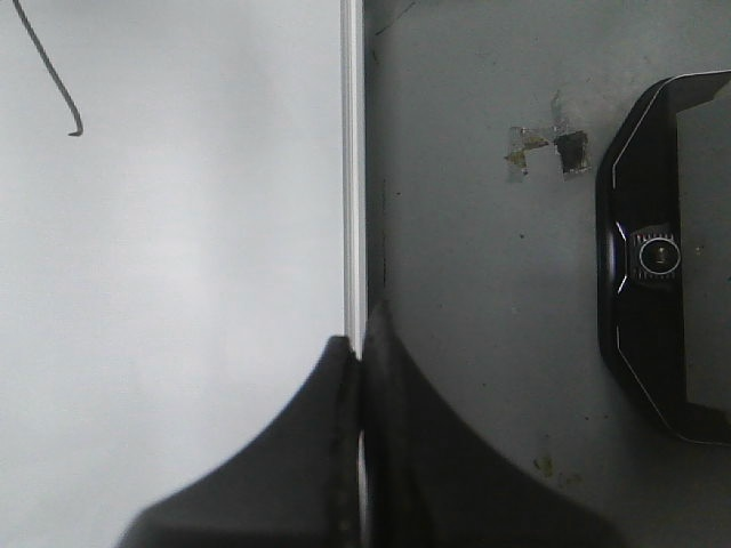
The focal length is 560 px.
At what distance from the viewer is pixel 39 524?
0.249m

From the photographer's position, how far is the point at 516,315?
969 millimetres

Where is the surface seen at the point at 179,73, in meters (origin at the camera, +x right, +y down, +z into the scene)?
(-0.097, -0.091, 0.293)

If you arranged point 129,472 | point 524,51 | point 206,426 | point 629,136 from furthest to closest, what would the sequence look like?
1. point 524,51
2. point 629,136
3. point 206,426
4. point 129,472

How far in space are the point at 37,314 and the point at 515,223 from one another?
2.732 feet

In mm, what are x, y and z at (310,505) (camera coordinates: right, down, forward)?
(-6, 28, 61)

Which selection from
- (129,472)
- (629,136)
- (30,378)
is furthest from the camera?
(629,136)

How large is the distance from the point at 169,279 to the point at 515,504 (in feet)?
0.836

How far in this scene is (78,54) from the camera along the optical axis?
10.44 inches

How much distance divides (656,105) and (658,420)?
469 millimetres

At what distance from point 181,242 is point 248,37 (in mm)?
123

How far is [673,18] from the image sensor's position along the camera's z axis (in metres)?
0.933

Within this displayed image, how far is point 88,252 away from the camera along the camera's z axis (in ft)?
0.872

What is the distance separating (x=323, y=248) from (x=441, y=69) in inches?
29.21

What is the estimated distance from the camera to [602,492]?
0.927m

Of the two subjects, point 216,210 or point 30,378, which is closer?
point 30,378

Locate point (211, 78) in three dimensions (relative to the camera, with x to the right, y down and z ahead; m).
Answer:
(-0.083, -0.092, 0.304)

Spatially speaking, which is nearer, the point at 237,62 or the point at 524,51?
the point at 237,62

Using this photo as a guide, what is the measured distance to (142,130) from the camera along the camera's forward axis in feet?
0.924

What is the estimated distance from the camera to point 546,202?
0.965 meters

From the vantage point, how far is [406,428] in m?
0.082

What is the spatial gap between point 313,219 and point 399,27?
767 mm

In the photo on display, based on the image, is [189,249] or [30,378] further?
[189,249]
